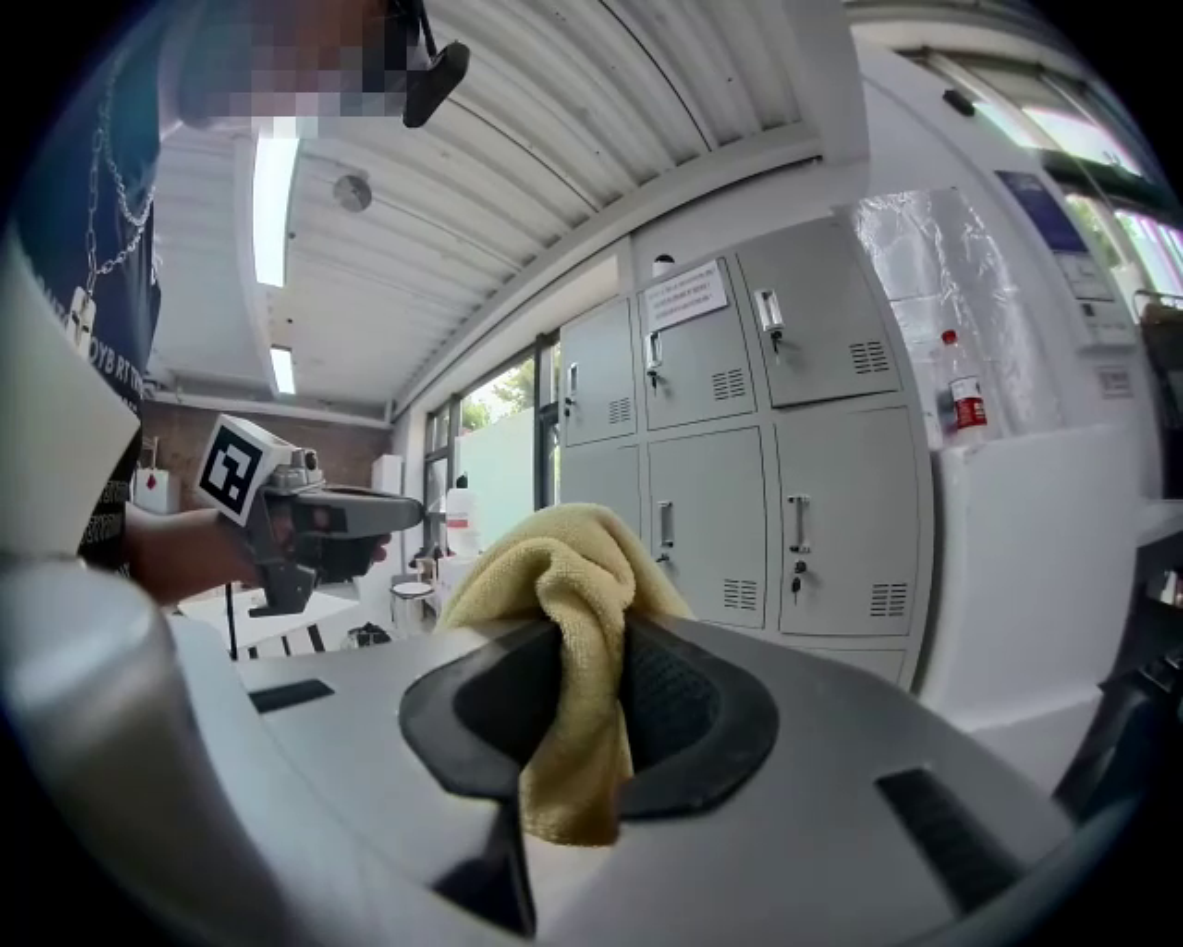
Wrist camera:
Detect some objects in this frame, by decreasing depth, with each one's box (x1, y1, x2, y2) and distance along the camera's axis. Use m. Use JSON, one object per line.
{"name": "white stool", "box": [392, 581, 433, 638], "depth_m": 2.135}
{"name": "white bottle", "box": [445, 475, 481, 557], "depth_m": 1.861}
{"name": "gray metal locker", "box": [560, 300, 636, 446], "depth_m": 0.822}
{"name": "gray metal locker", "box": [560, 444, 643, 536], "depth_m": 0.772}
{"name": "gray metal locker", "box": [638, 261, 756, 431], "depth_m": 0.622}
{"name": "white paper sign", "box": [645, 261, 726, 331], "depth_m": 0.621}
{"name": "gray metal locker", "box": [649, 427, 767, 627], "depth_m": 0.582}
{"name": "gray metal locker", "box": [736, 218, 900, 407], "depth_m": 0.445}

